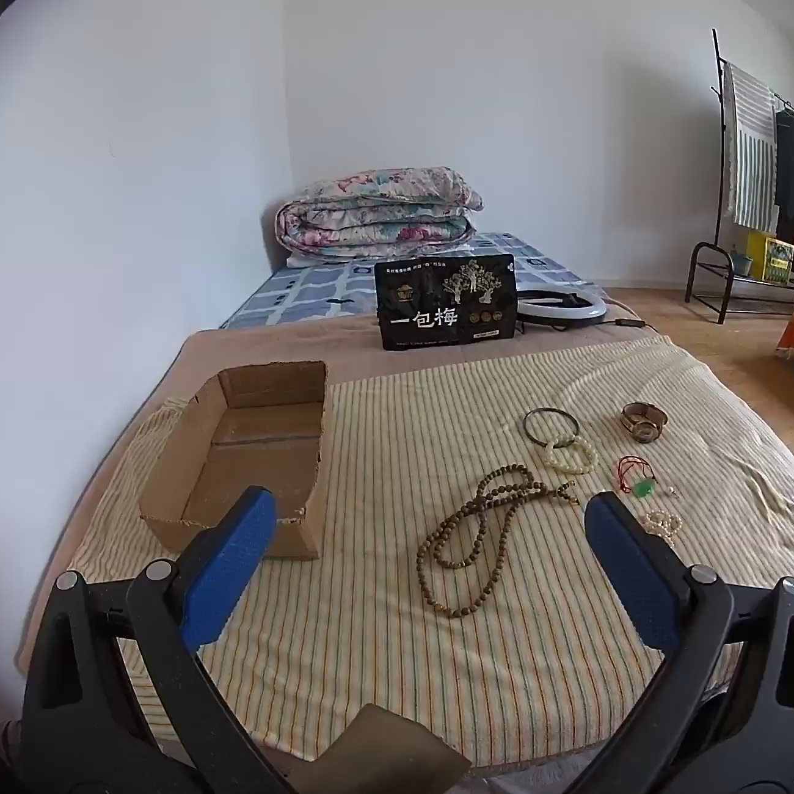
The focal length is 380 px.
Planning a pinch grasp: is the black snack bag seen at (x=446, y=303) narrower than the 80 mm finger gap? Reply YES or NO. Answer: NO
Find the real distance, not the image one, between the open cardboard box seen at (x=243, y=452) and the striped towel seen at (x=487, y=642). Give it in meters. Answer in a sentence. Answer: Going straight from the open cardboard box seen at (x=243, y=452) to the striped towel seen at (x=487, y=642) covers 0.335 m.
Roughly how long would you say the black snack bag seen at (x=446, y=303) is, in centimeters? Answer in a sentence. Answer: Based on the photo, the length of the black snack bag seen at (x=446, y=303) is estimated at 23.7 cm.
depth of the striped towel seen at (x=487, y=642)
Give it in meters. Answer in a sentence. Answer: Along the camera's viewing axis, the striped towel seen at (x=487, y=642) is 0.227 m out.
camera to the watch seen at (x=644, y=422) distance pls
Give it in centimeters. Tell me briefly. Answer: The depth of the watch seen at (x=644, y=422) is 39.6 cm.
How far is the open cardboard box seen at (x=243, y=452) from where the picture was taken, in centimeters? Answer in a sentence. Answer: Along the camera's viewing axis, the open cardboard box seen at (x=243, y=452) is 40.6 cm out.
